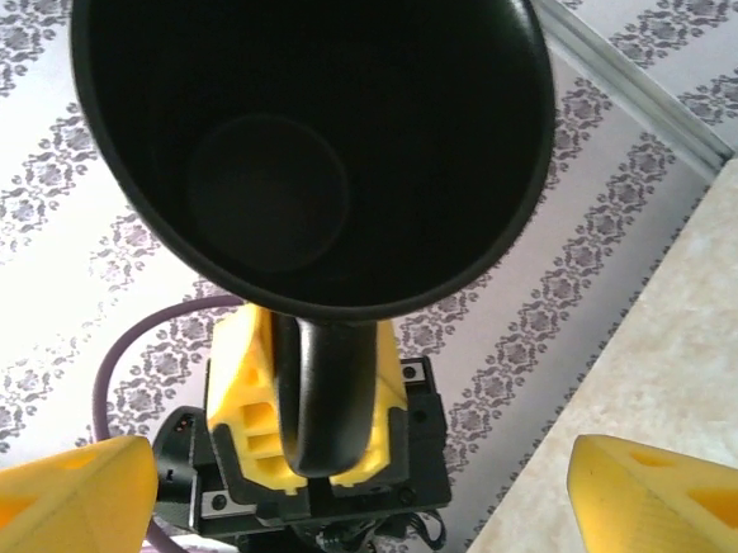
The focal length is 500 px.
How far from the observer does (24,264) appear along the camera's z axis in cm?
64.5

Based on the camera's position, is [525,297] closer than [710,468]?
No

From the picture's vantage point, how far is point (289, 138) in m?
0.15

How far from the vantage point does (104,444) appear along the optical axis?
0.08 metres

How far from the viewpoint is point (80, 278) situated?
2.152 feet

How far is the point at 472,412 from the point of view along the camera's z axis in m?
0.74

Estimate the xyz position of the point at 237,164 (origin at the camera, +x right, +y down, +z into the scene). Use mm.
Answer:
(-37, -32, 141)

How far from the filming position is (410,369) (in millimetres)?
222

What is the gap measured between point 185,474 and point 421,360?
0.459 feet

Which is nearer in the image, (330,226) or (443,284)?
(443,284)

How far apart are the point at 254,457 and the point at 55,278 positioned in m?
0.63

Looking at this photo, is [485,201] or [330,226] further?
[330,226]

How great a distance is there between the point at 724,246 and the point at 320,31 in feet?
2.17

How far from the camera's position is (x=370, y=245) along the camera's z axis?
0.453 feet

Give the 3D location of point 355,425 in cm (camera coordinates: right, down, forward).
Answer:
(-0.3, 3.0, 10.1)

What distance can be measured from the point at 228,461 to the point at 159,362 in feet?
1.92

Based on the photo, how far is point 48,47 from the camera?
641 millimetres
